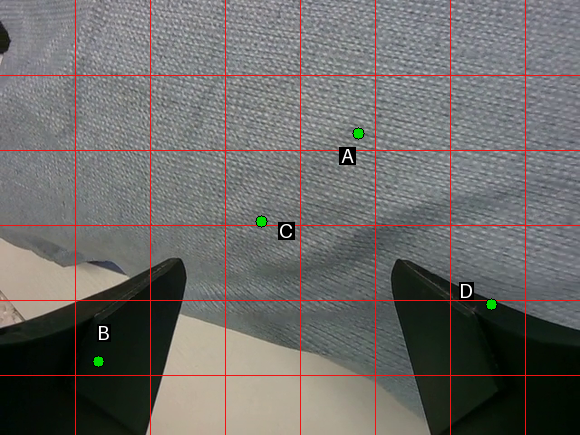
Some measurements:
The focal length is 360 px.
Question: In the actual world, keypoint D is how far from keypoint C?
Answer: Around 11.1 centimetres.

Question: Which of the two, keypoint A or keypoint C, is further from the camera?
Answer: Keypoint C.

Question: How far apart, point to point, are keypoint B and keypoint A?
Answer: About 12.6 centimetres, straight-line.

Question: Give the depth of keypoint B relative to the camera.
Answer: Around 8.3 centimetres.

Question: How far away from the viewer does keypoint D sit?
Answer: 9.1 centimetres or so.

